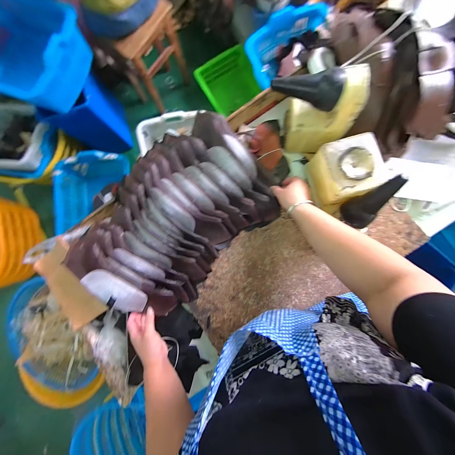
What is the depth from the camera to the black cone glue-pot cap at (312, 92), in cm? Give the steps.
Opposite edges: (272, 89), (345, 76)
Physical size across the view: about 14.6 cm
Size in the image = sqrt((345 - 272)^2 + (89 - 76)^2) = 74 px
Focal length: about 200 px
Distance = focal length * physical size / size in the image = 200 * 14.6 / 74 = 39.5 cm
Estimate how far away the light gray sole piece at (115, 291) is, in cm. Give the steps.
Opposite edges: (85, 275), (143, 310)
Physical size across the view: about 15.3 cm
Size in the image = sqrt((143 - 85)^2 + (310 - 275)^2) = 68 px
Distance = focal length * physical size / size in the image = 200 * 15.3 / 68 = 45.0 cm
